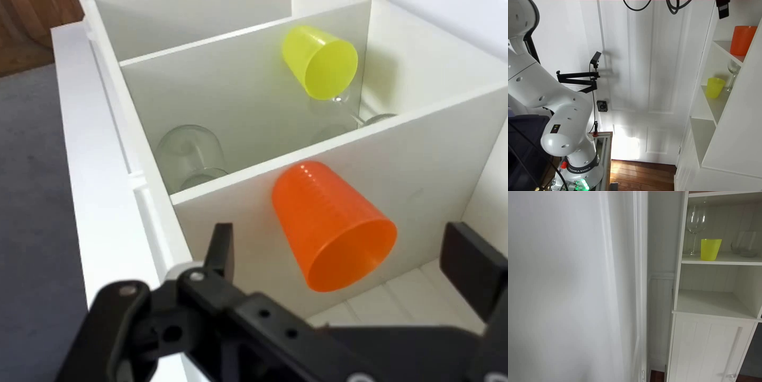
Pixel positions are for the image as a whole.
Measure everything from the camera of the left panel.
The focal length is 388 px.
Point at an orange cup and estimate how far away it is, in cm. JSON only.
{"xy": [318, 212], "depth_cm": 28.1}
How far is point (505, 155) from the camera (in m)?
0.427
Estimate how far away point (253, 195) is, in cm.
32.2
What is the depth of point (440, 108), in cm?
35.6
